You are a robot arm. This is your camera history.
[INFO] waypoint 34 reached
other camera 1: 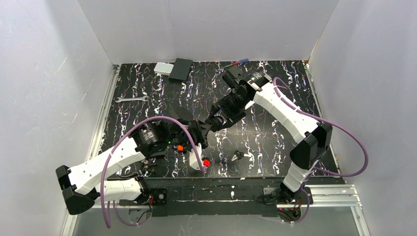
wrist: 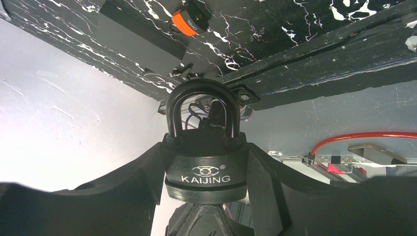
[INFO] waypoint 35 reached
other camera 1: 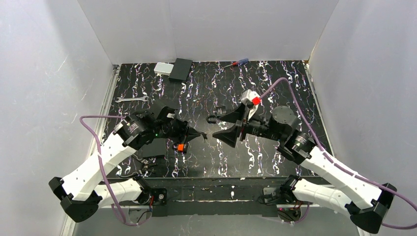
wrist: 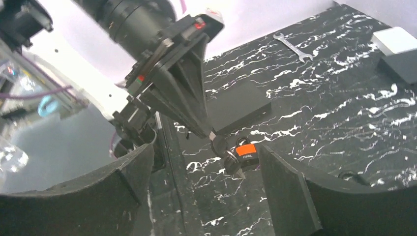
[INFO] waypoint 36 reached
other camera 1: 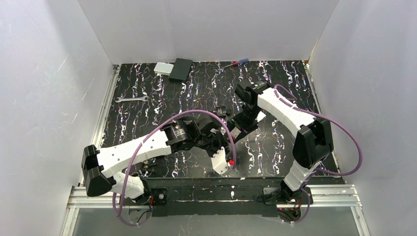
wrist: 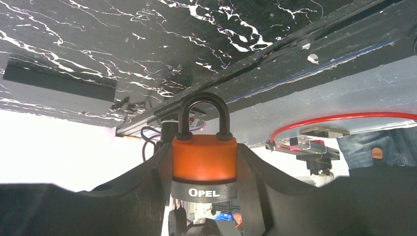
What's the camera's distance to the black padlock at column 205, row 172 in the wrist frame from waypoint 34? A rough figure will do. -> approx. 121 mm
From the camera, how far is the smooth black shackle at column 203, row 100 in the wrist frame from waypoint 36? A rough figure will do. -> approx. 134 mm
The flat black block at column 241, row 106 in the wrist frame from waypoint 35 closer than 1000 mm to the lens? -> yep
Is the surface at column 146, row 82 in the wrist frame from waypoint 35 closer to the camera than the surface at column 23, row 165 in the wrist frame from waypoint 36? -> yep
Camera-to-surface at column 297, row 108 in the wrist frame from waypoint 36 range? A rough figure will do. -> approx. 482 mm
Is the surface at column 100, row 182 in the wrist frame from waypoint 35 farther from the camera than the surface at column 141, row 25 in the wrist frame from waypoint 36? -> nope
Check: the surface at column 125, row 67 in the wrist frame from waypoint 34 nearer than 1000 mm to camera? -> yep
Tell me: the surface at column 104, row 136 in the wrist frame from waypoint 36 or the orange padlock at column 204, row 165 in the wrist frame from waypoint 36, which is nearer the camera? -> the orange padlock at column 204, row 165 in the wrist frame from waypoint 36
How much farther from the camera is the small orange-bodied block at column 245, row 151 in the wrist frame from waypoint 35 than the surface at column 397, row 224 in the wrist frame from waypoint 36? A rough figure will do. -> 440 mm
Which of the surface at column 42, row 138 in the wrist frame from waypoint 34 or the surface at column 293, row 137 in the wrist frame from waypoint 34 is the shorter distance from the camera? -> the surface at column 42, row 138 in the wrist frame from waypoint 34
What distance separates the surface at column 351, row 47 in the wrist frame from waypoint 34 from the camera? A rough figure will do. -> approx. 310 mm
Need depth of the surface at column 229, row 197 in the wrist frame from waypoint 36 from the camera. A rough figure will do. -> approx. 141 mm
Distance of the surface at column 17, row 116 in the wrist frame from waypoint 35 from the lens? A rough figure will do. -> approx. 825 mm
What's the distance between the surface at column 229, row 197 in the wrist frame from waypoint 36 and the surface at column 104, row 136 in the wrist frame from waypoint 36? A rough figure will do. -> approx. 713 mm
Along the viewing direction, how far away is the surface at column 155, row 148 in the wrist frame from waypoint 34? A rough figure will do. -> approx. 132 mm
